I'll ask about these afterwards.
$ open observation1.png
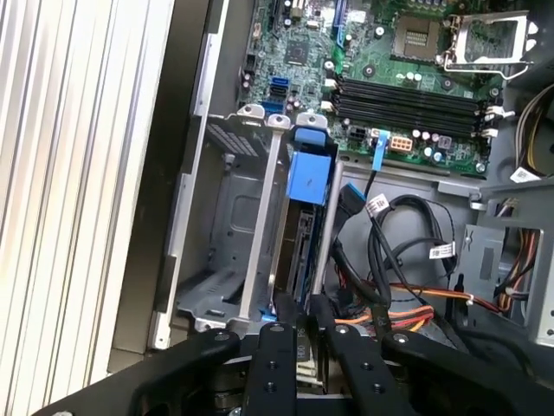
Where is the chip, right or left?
Right.
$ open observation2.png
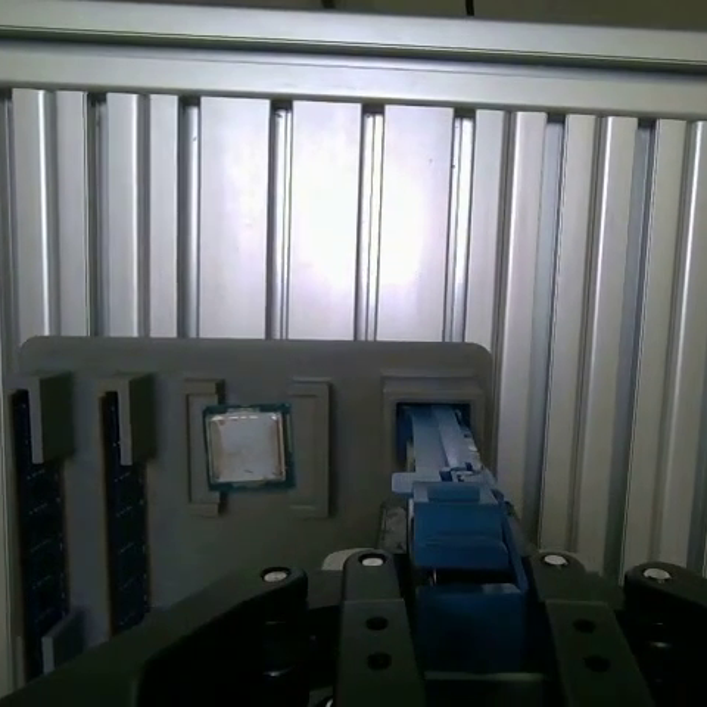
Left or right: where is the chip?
Left.
